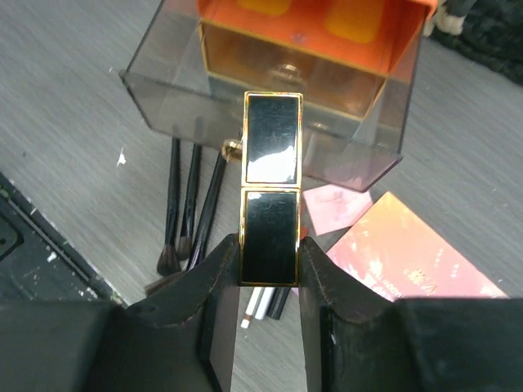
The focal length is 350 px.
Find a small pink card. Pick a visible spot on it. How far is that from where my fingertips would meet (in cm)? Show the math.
Where the fingertips would meet: at (267, 243), depth ≈ 14.9 cm
Small pink card: at (336, 204), depth ≈ 39.1 cm
Forward = object depth − fingertip depth = 39.1 − 14.9 = 24.2 cm
Right of the fingertips ≈ 7.0 cm
Down from the fingertips ≈ -1.4 cm
Distance = √(forward² + right² + down²) = √(24.2² + 7.0² + (-1.4)²) = 25.2 cm
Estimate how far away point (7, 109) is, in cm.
40.3
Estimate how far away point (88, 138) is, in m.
0.401
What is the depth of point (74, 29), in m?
0.441
